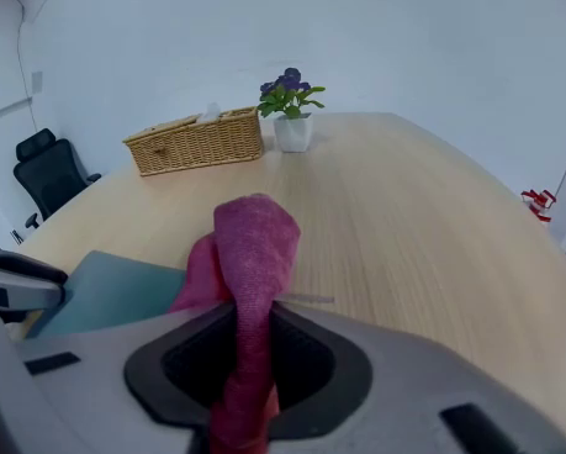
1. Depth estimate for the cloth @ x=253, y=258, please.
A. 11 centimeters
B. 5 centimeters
A
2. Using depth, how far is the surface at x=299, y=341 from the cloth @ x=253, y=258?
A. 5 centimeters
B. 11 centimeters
A
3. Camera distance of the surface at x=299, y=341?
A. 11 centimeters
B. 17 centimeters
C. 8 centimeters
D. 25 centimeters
C
